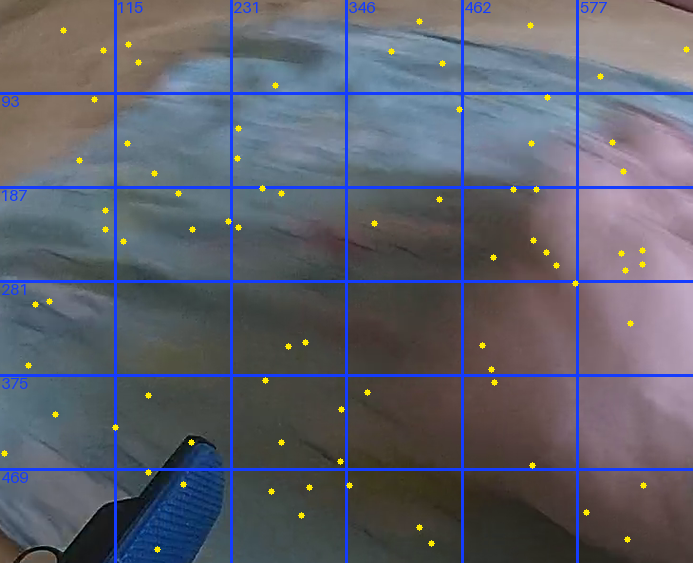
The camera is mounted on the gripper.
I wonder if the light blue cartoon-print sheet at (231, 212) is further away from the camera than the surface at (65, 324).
yes
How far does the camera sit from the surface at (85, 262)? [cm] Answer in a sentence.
The camera is 32.8 centimeters from the surface at (85, 262).
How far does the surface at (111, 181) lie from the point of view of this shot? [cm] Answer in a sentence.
I'd estimate 39.9 centimeters.
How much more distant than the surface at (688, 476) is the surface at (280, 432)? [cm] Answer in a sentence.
Depth difference is 11.4 centimeters.
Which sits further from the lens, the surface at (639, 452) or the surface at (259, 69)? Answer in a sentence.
The surface at (259, 69) is further.
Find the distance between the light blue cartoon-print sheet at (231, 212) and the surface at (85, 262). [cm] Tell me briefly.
Roughly 9.8 centimeters.
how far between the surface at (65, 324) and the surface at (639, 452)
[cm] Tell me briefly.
About 28.0 centimeters apart.
